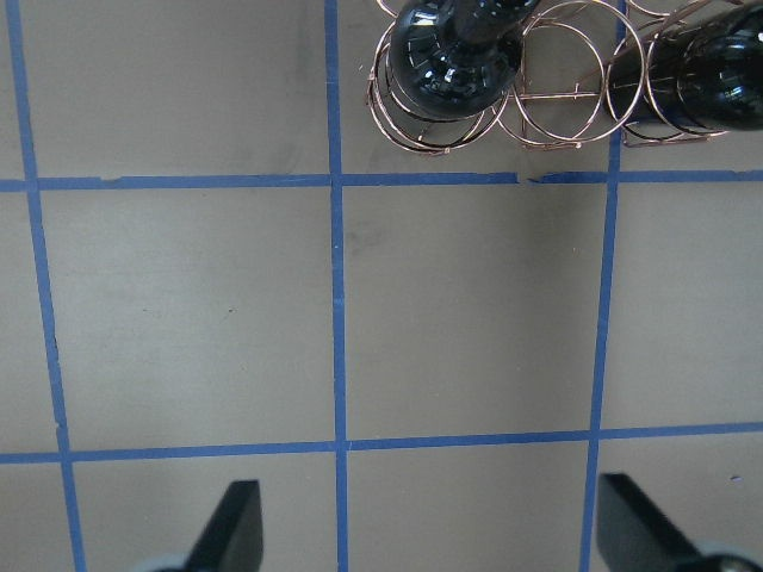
With depth held fixed, what translation aligns the gripper with the bottle at 454,48?
(A) left by 0.8 inches, then up by 6.4 inches (B) left by 0.8 inches, then down by 6.4 inches (C) right by 0.8 inches, then up by 6.4 inches (D) right by 0.8 inches, then down by 6.4 inches
=> (C)
At what distance from the camera does the bottle at 454,48 appear?
(A) 34.7 inches (B) 10.3 inches (C) 5.6 inches (D) 18.9 inches
=> (B)
